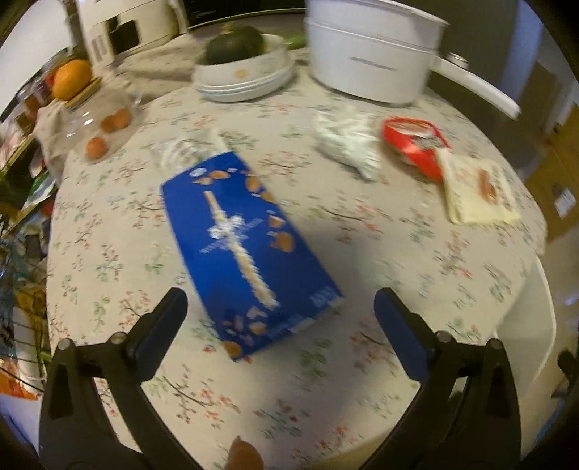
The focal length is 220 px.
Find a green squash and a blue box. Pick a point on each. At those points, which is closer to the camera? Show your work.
Green squash: pixel (240, 43), depth ≈ 23.3 cm
Blue box: pixel (262, 286), depth ≈ 15.0 cm
Depths: 15.0 < 23.3
Closer: blue box
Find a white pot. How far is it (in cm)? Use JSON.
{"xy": [250, 69], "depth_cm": 24.6}
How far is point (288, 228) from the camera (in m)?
0.171
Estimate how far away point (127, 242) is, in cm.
20.1
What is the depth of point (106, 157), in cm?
27.6
